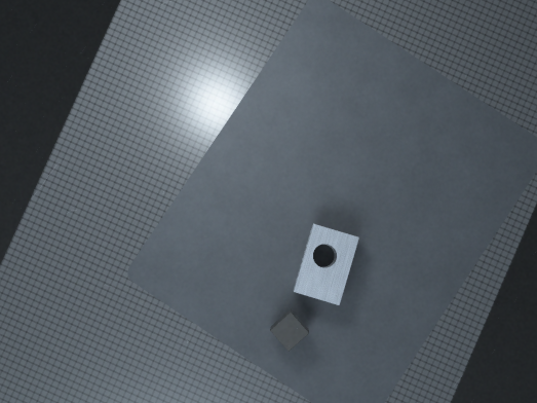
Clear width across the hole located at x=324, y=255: 1.3 inches
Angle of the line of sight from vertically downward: 6°
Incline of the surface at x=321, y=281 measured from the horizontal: 0°
